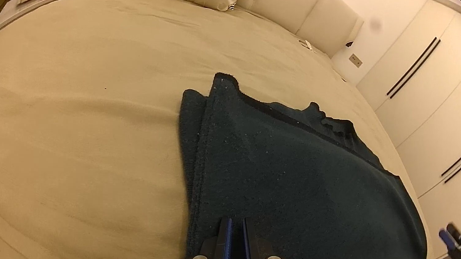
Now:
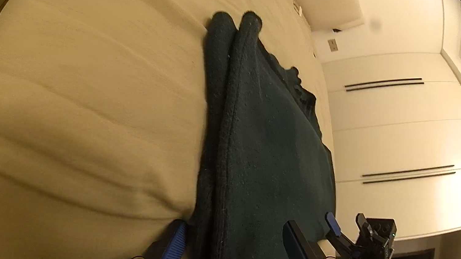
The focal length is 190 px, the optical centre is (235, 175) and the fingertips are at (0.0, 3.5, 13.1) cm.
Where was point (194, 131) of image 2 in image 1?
[170, 223]
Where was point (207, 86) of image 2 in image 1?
[184, 174]
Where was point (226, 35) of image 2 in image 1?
[193, 113]
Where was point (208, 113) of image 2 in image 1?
[187, 201]
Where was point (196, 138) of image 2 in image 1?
[174, 229]
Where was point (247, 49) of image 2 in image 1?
[214, 117]
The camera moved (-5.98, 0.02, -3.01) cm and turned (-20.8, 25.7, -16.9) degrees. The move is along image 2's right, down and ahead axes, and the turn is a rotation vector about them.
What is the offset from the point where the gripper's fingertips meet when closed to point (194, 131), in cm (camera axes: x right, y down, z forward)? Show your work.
Match in image 1: (170, 223)
Lens distortion: small
With the camera's turn undone = (170, 223) rotated by (20.8, -25.7, 16.9) degrees = (45, 113)
Parallax in x = 45 - 194 = -149 px
Pixels from centre = 45 - 235 = -190 px
Depth = (focal length * move right - pixels from centre * move ahead) / parallax = (190 * (-5.98) - (-190) * (-3.01)) / (-149) = (-1136.2 - 571.9) / (-149) = -1708.1 / (-149) = 11.5 cm
Right of the camera: about -2.6 cm
Down from the camera: about -2.8 cm
From the fingertips = (right, down, depth) - fingertips = (-2.6, -2.8, 11.5) - (0.0, 3.5, 13.1) = (-2.6, -6.3, -1.6) cm
Between the fingers? no
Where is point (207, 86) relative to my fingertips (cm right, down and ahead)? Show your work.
Match in image 1: (184, 174)
Lens distortion: small
With the camera's turn undone = (184, 174) rotated by (20.8, -25.7, 16.9) degrees = (76, 52)
Parallax in x = 76 - 207 = -131 px
Pixels from centre = 76 - 235 = -159 px
Depth = (focal length * move right - pixels from centre * move ahead) / parallax = (190 * (-5.98) - (-159) * (-3.01)) / (-131) = (-1136.2 - 478.59) / (-131) = -1614.79 / (-131) = 12.3 cm
Right of the camera: about -2.0 cm
Down from the camera: about -6.3 cm
From the fingertips = (right, down, depth) - fingertips = (-2.0, -6.3, 12.3) - (0.0, 3.5, 13.1) = (-2.0, -9.8, -0.8) cm
Between the fingers? no
